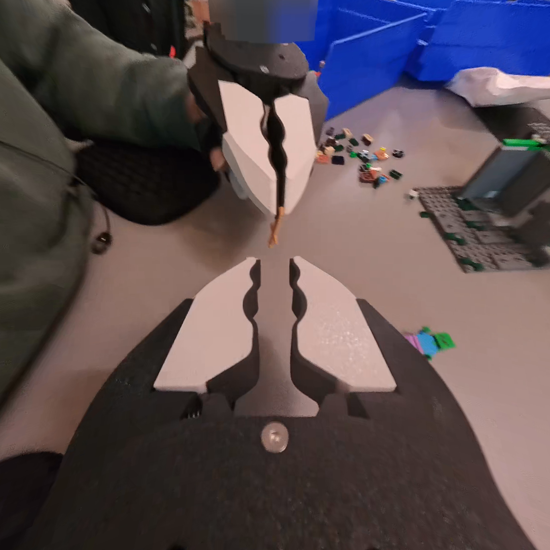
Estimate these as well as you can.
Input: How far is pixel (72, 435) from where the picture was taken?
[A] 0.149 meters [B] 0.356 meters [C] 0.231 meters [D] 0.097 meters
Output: A
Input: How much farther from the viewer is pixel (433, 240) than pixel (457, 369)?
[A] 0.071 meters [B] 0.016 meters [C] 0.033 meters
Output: A
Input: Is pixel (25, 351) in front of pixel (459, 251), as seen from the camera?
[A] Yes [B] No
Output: A
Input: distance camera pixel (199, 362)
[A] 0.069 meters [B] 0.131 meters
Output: A
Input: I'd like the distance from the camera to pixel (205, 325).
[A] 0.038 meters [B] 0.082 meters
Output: B
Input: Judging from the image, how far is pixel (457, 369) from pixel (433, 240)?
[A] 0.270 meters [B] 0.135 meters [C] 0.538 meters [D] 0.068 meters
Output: B
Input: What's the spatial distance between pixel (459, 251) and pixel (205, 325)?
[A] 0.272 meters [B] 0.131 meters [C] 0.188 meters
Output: A
